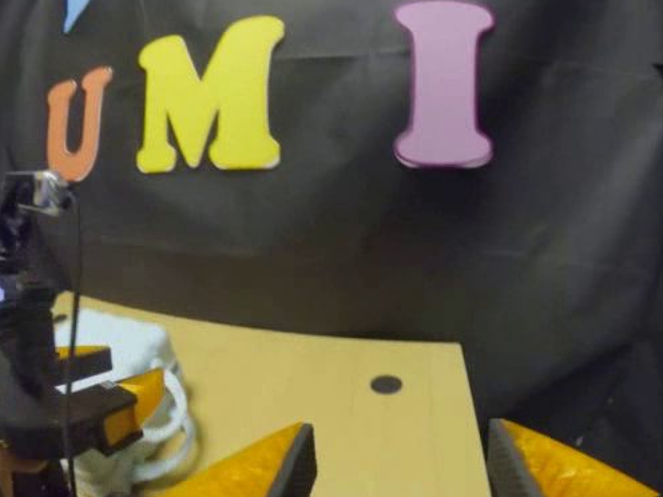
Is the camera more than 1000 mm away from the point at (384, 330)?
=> no
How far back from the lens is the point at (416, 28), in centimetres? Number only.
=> 65.9
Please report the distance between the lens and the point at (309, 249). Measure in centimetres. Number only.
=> 83.7
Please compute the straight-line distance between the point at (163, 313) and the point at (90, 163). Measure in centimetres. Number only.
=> 42.6
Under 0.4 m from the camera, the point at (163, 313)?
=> no
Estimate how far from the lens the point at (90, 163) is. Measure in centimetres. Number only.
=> 88.2
